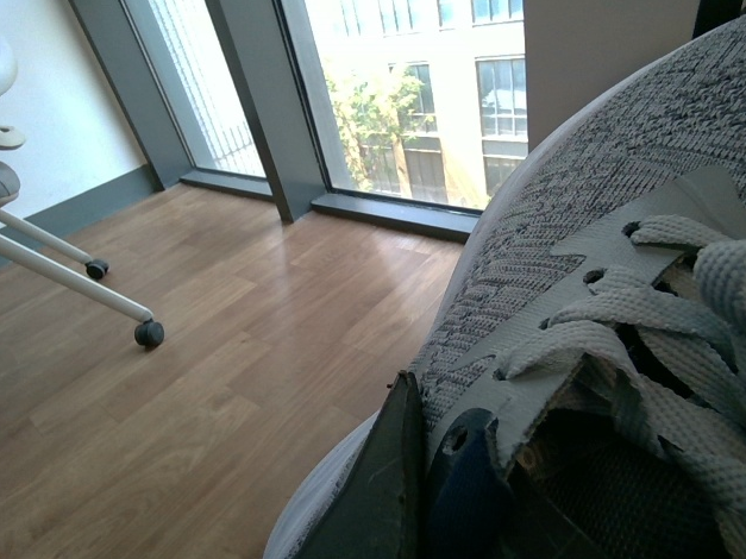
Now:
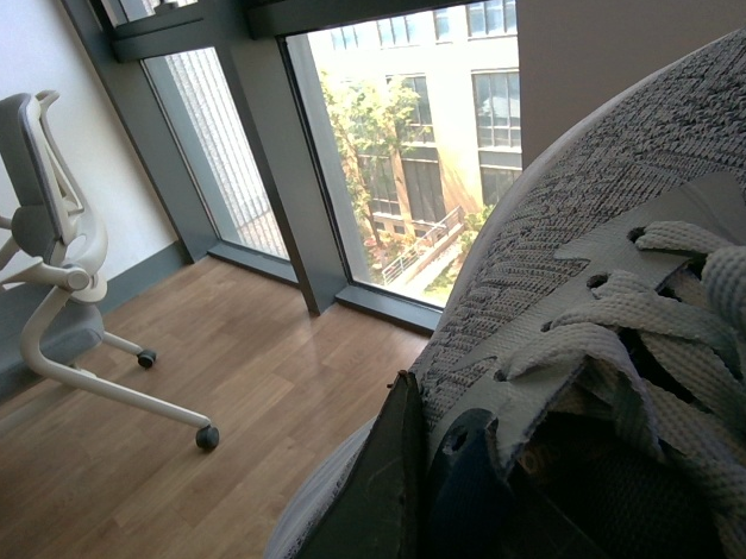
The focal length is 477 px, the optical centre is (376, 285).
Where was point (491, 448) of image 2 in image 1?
on the gripper
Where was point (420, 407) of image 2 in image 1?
on the gripper
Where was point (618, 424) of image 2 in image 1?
on the gripper
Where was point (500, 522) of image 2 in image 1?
on the gripper
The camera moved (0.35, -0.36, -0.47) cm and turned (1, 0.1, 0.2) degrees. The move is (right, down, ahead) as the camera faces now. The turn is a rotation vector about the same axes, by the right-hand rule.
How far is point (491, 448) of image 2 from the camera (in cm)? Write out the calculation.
Match in image 1: it moves with the camera, so can't triangulate
Depth by eye ≈ 6.7 cm
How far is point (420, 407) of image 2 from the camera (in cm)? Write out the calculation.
Match in image 1: it moves with the camera, so can't triangulate
Depth by eye ≈ 8.7 cm
